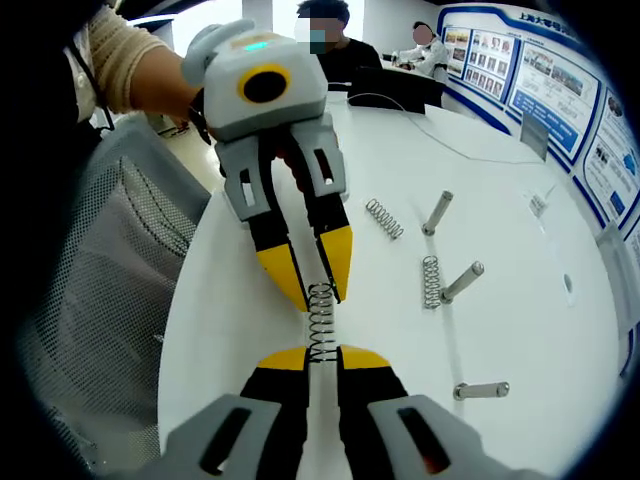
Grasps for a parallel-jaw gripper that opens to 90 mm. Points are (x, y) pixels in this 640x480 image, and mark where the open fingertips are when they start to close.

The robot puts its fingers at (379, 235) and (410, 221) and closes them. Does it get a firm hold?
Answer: No

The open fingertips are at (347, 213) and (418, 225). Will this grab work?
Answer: No

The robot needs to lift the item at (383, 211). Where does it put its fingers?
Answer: [[370, 225], [393, 215]]

